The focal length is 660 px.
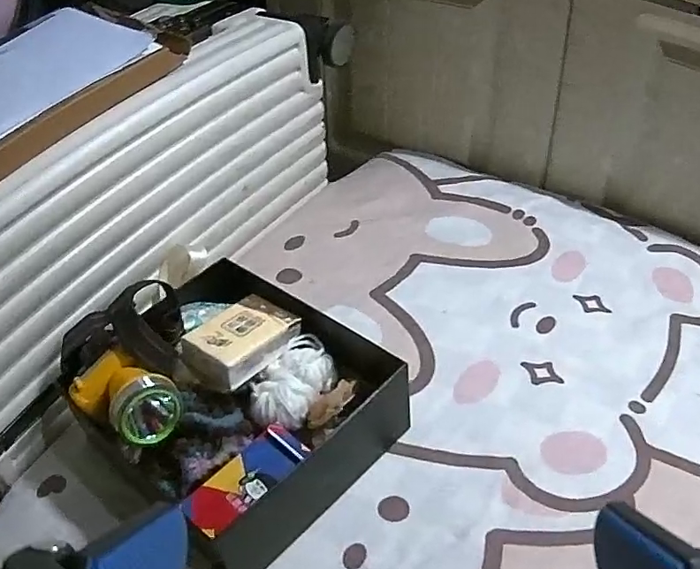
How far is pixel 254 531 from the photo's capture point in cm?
36.7

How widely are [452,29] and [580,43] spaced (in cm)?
14.0

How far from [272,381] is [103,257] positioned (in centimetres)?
17.6

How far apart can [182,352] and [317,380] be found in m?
0.102

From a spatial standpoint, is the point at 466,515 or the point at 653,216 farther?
the point at 653,216

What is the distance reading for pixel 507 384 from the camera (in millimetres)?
501

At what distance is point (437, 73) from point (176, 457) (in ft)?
1.636

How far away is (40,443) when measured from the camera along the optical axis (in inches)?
19.65

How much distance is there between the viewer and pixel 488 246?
631 millimetres

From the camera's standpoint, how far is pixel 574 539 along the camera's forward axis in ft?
1.302

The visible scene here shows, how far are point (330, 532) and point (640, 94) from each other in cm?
49.2

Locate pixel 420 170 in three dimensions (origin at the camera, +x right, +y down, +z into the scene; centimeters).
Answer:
(7.8, -12.9, 73.6)

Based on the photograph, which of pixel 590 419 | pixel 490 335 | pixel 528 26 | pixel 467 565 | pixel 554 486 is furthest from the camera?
pixel 528 26

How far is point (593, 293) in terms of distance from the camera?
0.573m

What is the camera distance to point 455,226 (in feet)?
2.154

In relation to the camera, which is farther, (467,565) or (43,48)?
(43,48)

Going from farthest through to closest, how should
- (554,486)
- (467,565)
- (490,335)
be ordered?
(490,335), (554,486), (467,565)

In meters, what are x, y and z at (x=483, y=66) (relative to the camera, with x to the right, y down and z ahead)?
(0.139, -0.235, 0.667)

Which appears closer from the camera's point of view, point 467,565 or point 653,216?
point 467,565

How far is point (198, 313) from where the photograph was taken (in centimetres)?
50.8

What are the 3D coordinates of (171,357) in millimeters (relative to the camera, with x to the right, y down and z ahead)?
(-126, 50, 451)

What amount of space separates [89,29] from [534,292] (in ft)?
1.519

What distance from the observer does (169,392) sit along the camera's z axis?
41.8 centimetres
